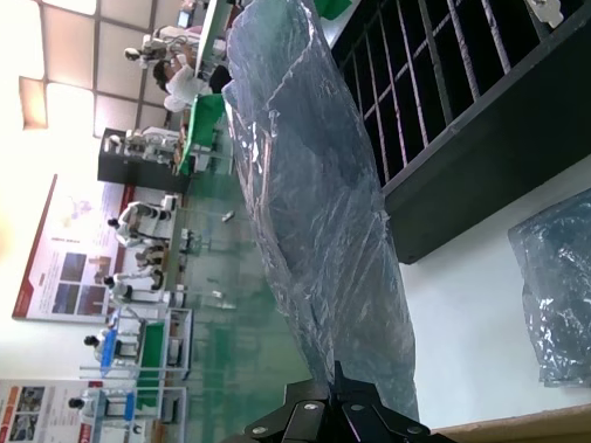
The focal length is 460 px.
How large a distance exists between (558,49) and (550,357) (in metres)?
0.279

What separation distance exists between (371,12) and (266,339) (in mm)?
3274

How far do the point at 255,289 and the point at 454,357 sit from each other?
3.588 m

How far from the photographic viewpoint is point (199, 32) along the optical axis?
5941 mm

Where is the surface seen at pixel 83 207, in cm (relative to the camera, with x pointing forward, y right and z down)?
(756.7, -344.4, -23.1)

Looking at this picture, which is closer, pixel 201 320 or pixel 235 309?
pixel 235 309

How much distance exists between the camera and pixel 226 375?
450.8 centimetres

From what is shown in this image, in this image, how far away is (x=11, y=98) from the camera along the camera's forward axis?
281.86 inches

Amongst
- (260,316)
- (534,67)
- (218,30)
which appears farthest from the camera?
(218,30)

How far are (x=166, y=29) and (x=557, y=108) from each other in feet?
20.020

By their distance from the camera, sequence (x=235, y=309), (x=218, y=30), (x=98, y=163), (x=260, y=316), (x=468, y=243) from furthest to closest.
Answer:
1. (x=98, y=163)
2. (x=218, y=30)
3. (x=235, y=309)
4. (x=260, y=316)
5. (x=468, y=243)

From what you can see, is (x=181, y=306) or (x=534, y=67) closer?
(x=534, y=67)

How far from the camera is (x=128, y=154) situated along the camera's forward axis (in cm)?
676.9

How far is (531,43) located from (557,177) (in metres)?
0.138

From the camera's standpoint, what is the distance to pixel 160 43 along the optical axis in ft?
18.187

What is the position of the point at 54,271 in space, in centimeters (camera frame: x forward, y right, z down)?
(708.9, -365.8, 76.3)

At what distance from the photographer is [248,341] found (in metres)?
4.065

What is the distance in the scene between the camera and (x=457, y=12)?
1.586 ft

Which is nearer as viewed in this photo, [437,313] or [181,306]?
[437,313]

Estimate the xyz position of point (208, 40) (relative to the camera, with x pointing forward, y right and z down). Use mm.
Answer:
(5345, -1012, -2126)

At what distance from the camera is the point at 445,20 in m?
0.507

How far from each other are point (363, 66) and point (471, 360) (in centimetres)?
43.1

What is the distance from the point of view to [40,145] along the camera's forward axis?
777.3cm
